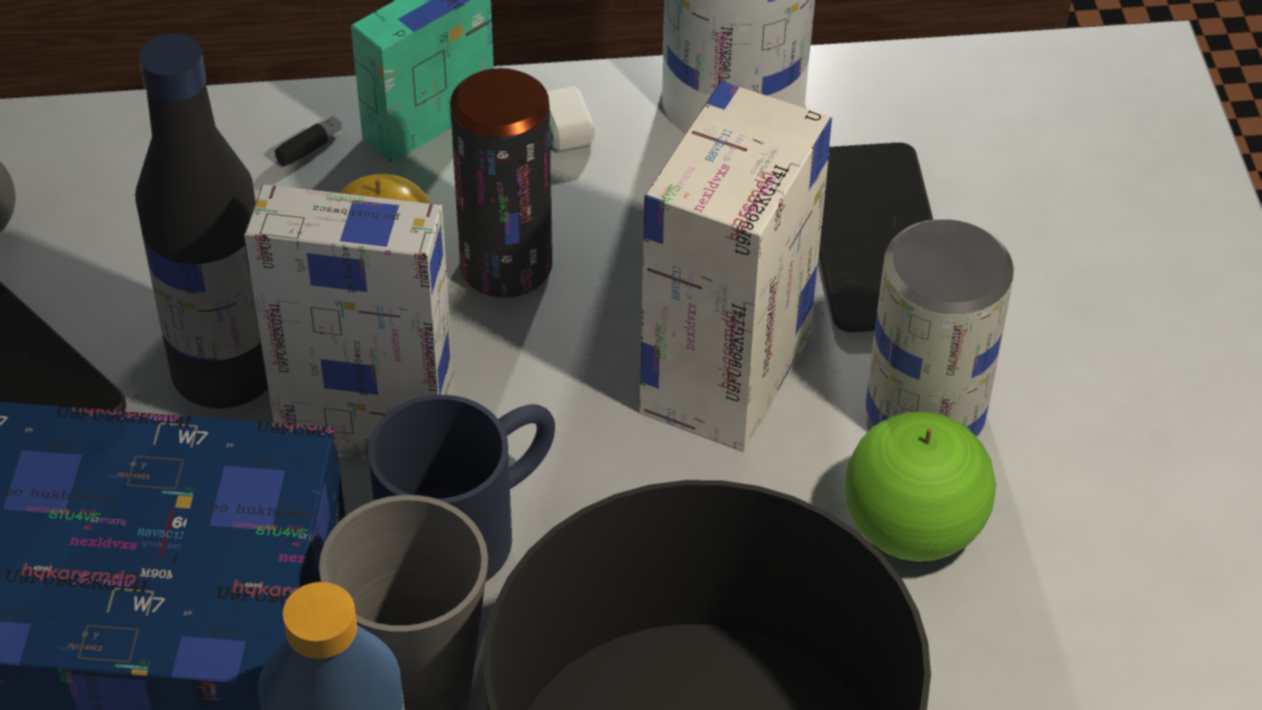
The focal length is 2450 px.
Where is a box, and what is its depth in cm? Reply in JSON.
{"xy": [349, 307], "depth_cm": 122.2}
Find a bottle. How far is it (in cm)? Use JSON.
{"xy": [197, 233], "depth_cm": 123.1}
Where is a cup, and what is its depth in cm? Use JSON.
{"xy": [415, 584], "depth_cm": 120.0}
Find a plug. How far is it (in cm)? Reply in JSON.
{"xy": [570, 120], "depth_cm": 145.7}
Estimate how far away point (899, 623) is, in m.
1.132
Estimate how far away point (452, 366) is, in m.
1.296
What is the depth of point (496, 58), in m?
1.843
